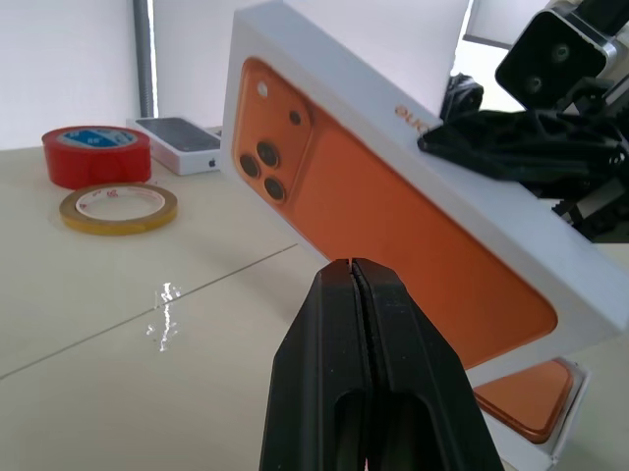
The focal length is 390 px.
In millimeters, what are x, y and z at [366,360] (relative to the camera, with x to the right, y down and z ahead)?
(8, 20, 62)

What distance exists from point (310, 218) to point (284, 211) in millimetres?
17

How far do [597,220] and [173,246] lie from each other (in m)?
0.317

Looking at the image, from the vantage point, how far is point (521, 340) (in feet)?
0.475

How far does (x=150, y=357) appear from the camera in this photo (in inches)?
9.49

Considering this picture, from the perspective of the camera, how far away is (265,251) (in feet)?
1.203

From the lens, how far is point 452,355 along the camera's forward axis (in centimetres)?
6.3

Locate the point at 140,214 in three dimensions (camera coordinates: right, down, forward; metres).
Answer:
(-0.180, -0.024, 0.397)

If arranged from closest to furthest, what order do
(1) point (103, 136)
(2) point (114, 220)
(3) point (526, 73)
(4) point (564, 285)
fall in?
(4) point (564, 285), (3) point (526, 73), (2) point (114, 220), (1) point (103, 136)

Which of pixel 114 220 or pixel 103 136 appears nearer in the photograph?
pixel 114 220

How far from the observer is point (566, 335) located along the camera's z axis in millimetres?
133

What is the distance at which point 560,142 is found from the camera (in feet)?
0.442

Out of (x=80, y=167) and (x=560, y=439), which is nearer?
(x=560, y=439)

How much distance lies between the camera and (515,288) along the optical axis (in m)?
0.136

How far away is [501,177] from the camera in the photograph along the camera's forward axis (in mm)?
138

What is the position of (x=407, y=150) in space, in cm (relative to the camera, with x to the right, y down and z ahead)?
(3.3, -3.1, 13.7)

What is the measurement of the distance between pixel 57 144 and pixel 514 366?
48.8 cm

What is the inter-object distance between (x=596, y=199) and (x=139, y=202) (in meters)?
0.404

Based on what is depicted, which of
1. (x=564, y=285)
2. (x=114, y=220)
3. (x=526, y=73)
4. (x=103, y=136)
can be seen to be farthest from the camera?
(x=103, y=136)

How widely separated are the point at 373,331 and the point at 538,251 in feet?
0.298

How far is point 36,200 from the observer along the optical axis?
0.404m

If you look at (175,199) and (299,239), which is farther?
(175,199)

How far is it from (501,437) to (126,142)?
481 millimetres
